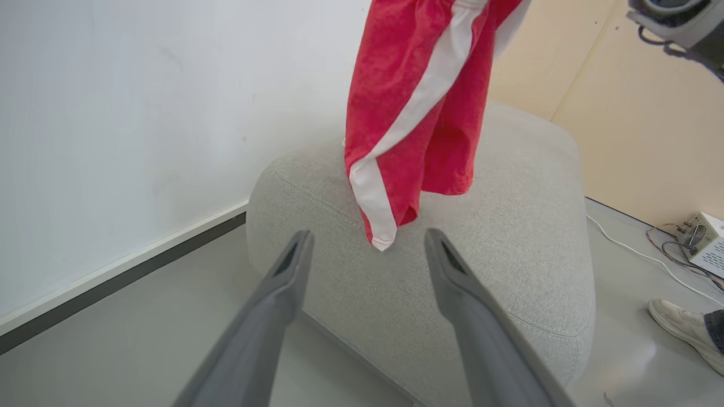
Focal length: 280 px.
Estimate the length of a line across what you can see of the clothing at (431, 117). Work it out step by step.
Real size ≈ 13.8 cm
Opposite edges: (350, 91), (479, 133)
Size in the image = sqrt((479 - 350)^2 + (133 - 91)^2) = 136 px
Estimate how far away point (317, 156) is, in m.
0.466
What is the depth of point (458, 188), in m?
0.320
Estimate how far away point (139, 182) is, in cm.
50.5
